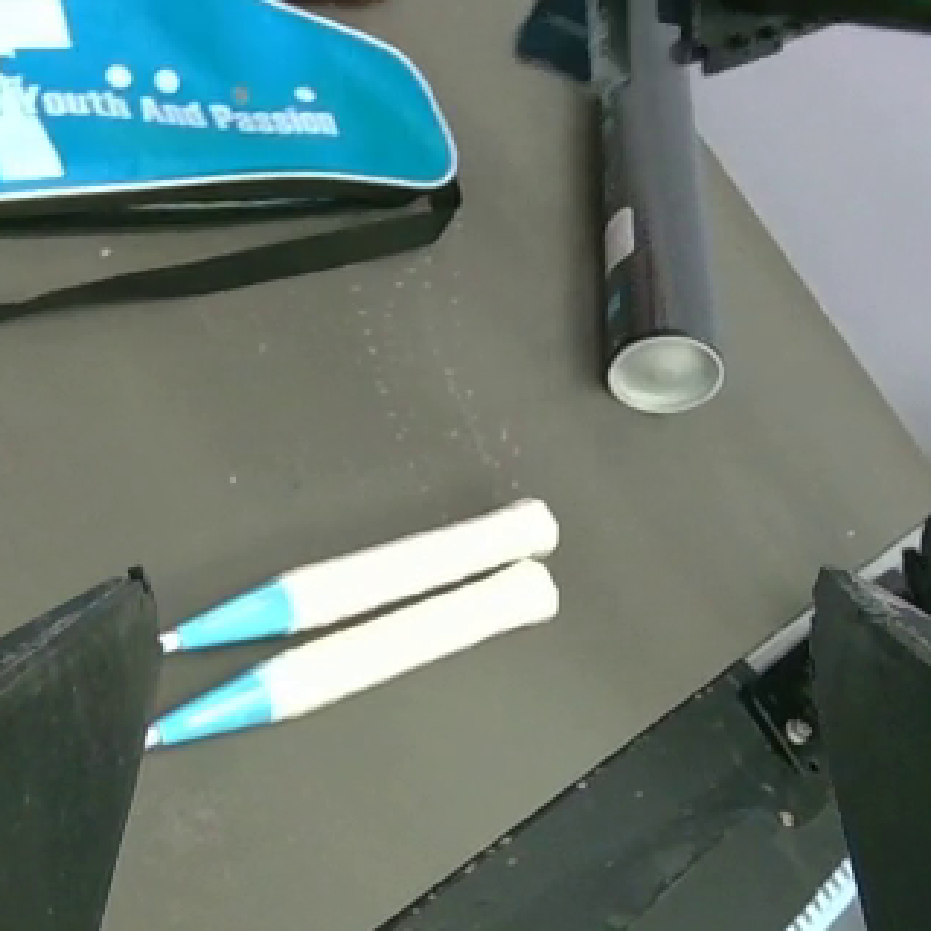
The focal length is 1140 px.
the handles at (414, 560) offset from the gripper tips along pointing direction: 20.8 centimeters
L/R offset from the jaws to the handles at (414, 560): 2.8 centimeters to the left
